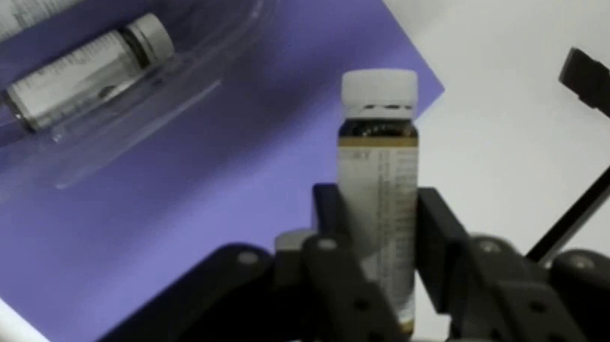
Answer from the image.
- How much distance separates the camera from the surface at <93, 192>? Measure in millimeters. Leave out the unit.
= 275
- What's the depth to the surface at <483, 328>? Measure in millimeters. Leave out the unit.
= 112
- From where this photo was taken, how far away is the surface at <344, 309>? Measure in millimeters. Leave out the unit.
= 97
